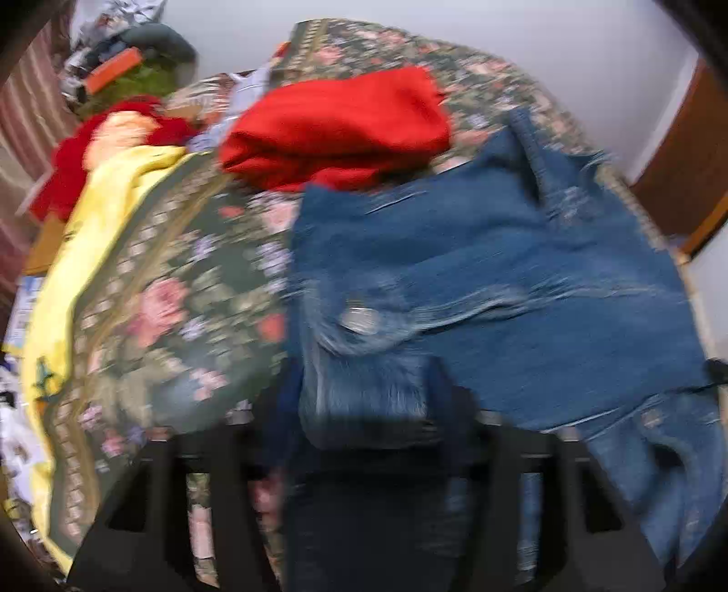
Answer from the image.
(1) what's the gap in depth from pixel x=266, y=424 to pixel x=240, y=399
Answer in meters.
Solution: Just about 0.059 m.
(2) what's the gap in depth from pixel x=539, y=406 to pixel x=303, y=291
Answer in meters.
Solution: Just about 0.057 m.
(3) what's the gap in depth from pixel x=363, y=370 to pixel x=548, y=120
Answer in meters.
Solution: Just about 0.241 m.
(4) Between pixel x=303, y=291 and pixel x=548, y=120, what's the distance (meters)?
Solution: My estimate is 0.542 m.
